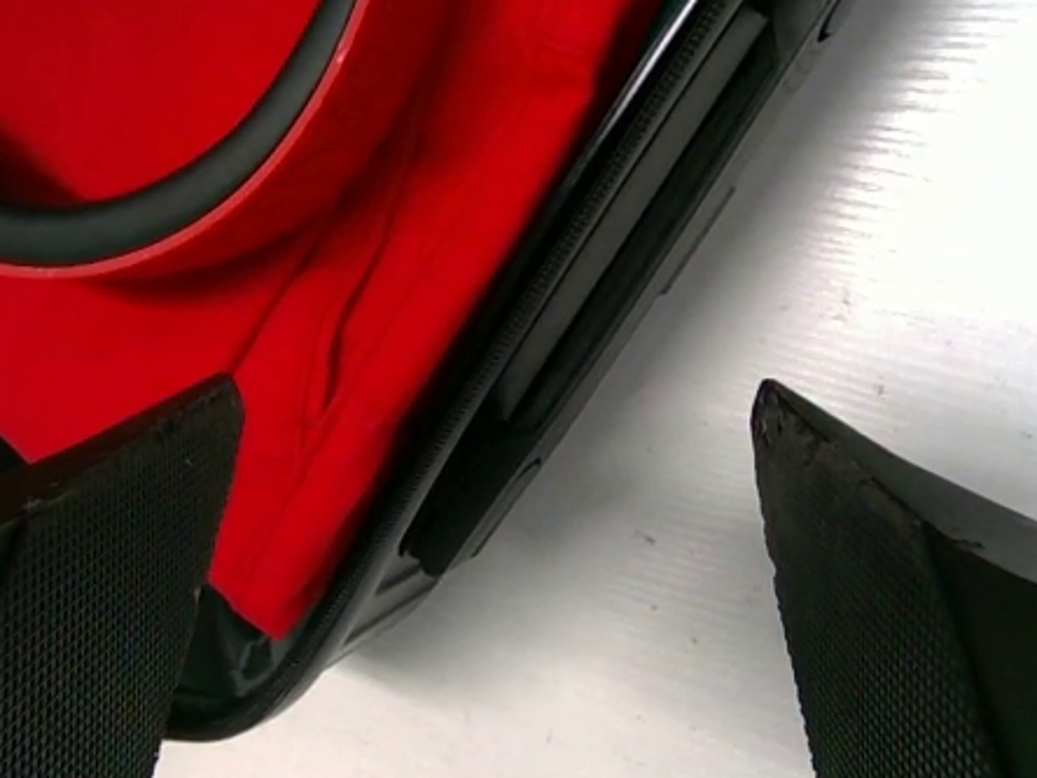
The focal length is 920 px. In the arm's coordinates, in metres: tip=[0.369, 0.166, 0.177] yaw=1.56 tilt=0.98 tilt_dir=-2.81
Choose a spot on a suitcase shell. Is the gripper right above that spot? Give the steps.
Suitcase shell: at (655, 174)
Where the gripper would land: (740, 358)
Gap right in the image ~ 0.003 m
Gap up in the image ~ 0.047 m
Image right, in the arm's axes = (cos(yaw), sin(yaw)) = (cos(1.56), sin(1.56)) = (0.011, 1.000)
Image up, in the arm's axes = (-sin(yaw), cos(yaw)) = (-1.000, 0.011)
Move = gap right * image right + gap up * image up = 0.003 * (0.011, 1.000) + 0.047 * (-1.000, 0.011) = (-0.047, 0.004) m
New position = tip + move = (0.369, 0.166) + (-0.047, 0.004) = (0.322, 0.170) m
Distance to move = sqrt((-0.047)**2 + 0.004**2) = 0.047 m
Lined up (within 0.02 m)? 0.047 >= 0.02, so no
